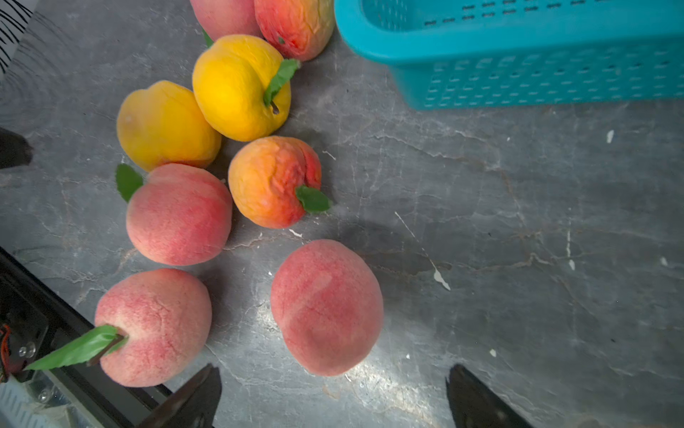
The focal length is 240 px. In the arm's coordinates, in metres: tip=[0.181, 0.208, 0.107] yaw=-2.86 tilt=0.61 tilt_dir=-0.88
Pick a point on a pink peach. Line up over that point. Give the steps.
Pink peach: pixel (328, 307)
Going straight down, the gripper lands at: (353, 319)
Error right in the image ≈ -0.014 m
Error up in the image ≈ 0.005 m
Image right, in the arm's axes = (cos(yaw), sin(yaw)) = (cos(-2.86), sin(-2.86)) = (-0.961, -0.278)
Image up, in the arm's axes = (-sin(yaw), cos(yaw)) = (0.278, -0.961)
Move = error right × image right + error up × image up = -0.014 × (-0.961, -0.278) + 0.005 × (0.278, -0.961) = (0.015, -0.001) m
New position = tip + move = (0.181, 0.208) + (0.015, -0.001) = (0.196, 0.207) m
Distance to move = √(0.015² + (-0.001)²) = 0.015 m
Already lined up (within 0.02 m)? 0.015 < 0.02, so yes
